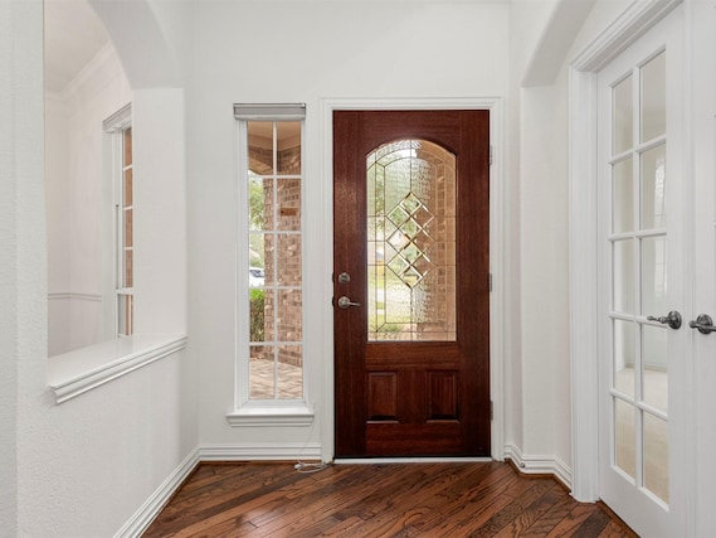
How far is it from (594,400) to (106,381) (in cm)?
209

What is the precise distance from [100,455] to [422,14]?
2683mm

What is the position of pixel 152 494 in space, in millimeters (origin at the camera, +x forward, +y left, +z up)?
(2053, 924, -1015)

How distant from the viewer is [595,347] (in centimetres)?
212

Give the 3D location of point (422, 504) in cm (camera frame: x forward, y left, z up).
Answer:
(213, -30, -111)

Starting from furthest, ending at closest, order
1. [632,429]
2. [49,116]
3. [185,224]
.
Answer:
[49,116] > [185,224] > [632,429]

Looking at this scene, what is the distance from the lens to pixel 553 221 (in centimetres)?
241

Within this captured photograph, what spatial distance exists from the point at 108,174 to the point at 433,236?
7.94 ft

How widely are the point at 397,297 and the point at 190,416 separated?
1.33 m

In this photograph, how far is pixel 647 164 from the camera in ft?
5.88

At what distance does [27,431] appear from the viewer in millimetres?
1297

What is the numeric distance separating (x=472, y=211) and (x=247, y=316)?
1.47m

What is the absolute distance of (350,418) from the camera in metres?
2.62

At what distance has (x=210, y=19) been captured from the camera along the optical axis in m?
2.61

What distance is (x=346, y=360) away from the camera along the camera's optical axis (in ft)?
8.60

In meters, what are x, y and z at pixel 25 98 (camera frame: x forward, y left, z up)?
(1.31, 0.95, 0.49)

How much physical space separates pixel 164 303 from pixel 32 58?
53.5 inches

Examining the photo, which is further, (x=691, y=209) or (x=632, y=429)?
(x=632, y=429)

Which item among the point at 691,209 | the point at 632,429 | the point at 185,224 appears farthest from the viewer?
the point at 185,224

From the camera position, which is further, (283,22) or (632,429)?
(283,22)

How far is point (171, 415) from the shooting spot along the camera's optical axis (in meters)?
2.28

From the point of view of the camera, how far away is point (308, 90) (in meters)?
2.61

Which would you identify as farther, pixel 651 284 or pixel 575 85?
pixel 575 85
